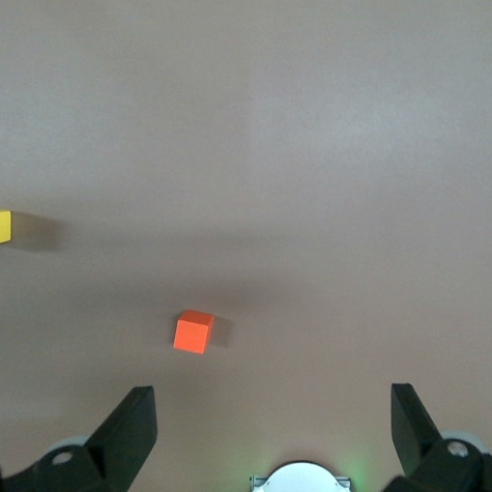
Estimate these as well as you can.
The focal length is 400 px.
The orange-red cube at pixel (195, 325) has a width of 5.3 cm.
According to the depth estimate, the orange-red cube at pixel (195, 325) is 64.0 cm from the camera.
